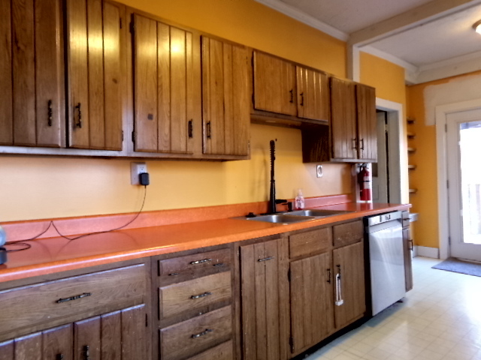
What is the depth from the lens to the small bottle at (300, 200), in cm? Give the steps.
Opposite edges: (299, 188), (299, 209)
Real size parallel to the image plane ≈ 18.1 cm
Size in pixels = 209 - 188 = 21 px
Focal length ≈ 330 px
Depth = focal length · real size / size in pixels = 330 · 18.1 / 21 = 284.4 cm
